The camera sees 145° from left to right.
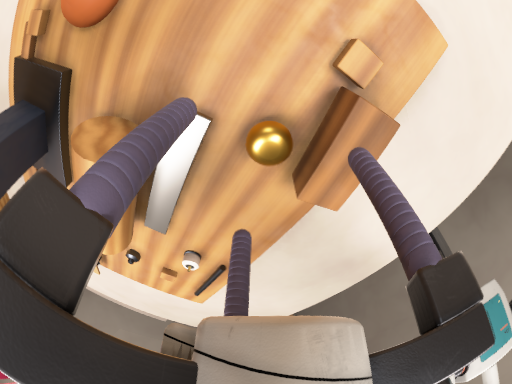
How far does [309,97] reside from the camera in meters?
0.198

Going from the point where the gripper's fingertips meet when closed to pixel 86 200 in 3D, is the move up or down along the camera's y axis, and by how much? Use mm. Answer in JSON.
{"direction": "down", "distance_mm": 16}

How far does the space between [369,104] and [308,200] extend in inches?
4.88

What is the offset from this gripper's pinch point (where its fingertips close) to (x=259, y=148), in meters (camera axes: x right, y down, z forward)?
(-0.002, -0.030, 0.064)

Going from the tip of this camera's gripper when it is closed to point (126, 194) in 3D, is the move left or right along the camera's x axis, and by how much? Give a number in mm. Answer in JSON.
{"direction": "left", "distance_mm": 40}

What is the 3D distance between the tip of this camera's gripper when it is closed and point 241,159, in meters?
0.117

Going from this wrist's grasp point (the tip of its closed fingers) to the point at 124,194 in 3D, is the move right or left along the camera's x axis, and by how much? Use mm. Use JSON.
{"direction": "left", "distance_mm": 40}

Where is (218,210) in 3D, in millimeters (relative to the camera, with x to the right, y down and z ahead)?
(-59, 29, 311)

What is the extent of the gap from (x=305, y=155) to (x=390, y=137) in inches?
4.04

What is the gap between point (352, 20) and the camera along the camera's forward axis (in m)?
0.137

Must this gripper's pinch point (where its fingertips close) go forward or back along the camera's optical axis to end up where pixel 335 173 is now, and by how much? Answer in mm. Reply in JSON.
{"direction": "forward", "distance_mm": 61}

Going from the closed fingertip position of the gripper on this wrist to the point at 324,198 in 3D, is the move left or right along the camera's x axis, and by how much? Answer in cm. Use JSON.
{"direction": "right", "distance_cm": 7.4}

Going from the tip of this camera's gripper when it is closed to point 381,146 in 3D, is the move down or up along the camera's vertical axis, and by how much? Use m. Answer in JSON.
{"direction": "up", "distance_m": 0.033}

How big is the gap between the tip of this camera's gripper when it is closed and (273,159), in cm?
7.6

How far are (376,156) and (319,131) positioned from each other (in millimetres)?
70

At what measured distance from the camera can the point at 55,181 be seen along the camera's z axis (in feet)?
0.097

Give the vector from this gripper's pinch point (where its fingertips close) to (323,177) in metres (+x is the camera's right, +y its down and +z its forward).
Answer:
(0.066, -0.001, 0.065)

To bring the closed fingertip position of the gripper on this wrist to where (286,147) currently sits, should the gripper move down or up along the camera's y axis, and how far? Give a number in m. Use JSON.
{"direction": "up", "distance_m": 0.032}

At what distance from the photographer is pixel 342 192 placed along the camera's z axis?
0.714 ft

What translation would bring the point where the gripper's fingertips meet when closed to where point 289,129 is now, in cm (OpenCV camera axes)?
(3.4, -5.8, 8.4)
